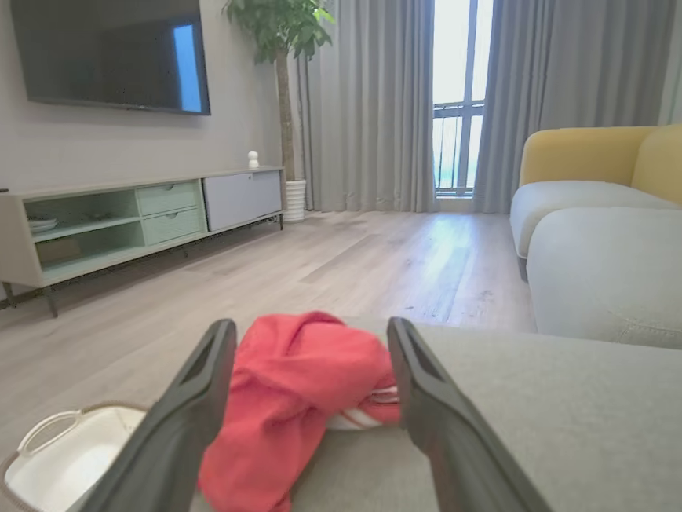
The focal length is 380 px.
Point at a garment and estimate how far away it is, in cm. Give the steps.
Pixel: (314, 363)
Edge pixels: (201, 489), (367, 332)
Apparent span = √((367 - 201)² + (489 - 332)²) = 228 px
Actual span ≈ 16.0 cm
Depth = focal length × actual span / apparent span = 380 × 16.0 / 228 = 26.7 cm
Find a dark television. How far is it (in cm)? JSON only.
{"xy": [111, 52], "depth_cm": 193.1}
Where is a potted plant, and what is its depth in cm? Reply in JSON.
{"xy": [279, 22], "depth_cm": 280.6}
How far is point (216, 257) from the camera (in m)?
2.40
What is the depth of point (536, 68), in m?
2.98
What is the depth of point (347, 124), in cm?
374.6
